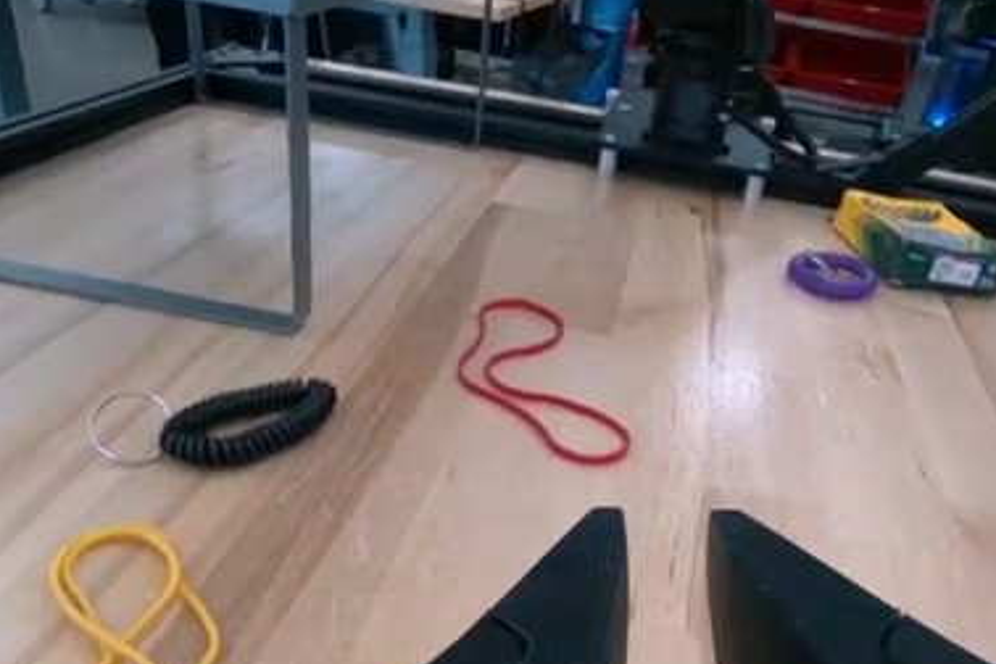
What size is the black coil @ 249,420 along its longest edge?
[A] 5.8 centimetres
[B] 12.0 centimetres
A

From this vantage point, how far off is the black coil @ 249,420?
[A] 29.9 centimetres
[B] 56.8 centimetres
A

